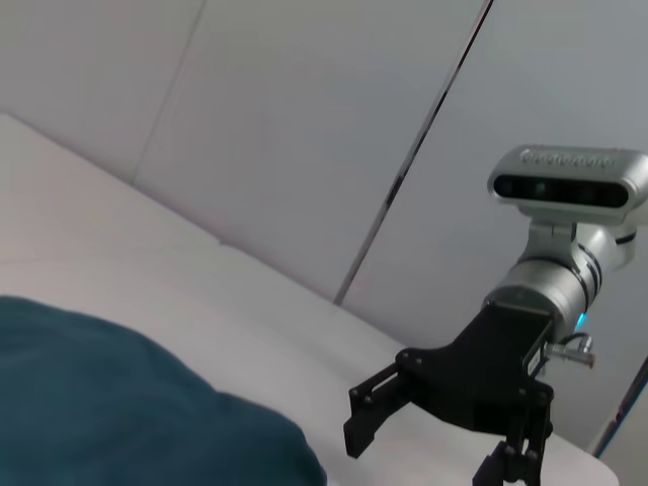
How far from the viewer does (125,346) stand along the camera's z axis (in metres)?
0.479

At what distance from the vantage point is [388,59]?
2.798 ft

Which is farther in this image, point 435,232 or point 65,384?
point 435,232

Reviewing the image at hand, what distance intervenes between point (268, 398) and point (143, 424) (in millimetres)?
145

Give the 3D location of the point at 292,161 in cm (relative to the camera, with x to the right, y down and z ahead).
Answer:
(-3.7, -12.7, 91.1)

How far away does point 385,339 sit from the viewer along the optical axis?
0.848 meters

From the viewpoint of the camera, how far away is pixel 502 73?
0.807 m

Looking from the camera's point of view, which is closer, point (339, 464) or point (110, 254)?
point (339, 464)

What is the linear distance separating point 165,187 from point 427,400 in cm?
71.0

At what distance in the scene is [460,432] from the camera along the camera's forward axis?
2.150ft

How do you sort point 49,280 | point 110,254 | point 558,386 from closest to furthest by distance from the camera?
1. point 49,280
2. point 110,254
3. point 558,386

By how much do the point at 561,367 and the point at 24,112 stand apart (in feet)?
3.077

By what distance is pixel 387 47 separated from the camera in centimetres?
85.2

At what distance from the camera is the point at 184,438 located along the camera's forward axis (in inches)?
16.24

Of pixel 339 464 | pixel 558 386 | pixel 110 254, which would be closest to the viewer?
pixel 339 464

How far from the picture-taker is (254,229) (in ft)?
3.079

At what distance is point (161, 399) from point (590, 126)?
620 millimetres

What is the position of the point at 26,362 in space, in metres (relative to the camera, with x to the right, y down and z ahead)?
(-0.191, 0.076, 0.410)

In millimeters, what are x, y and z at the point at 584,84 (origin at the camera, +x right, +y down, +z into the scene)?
(333, -203, 776)

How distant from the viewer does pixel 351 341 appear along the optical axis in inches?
30.42

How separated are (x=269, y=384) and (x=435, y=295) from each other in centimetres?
37.1

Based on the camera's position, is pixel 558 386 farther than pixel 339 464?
Yes

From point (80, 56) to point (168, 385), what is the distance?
2.467 feet
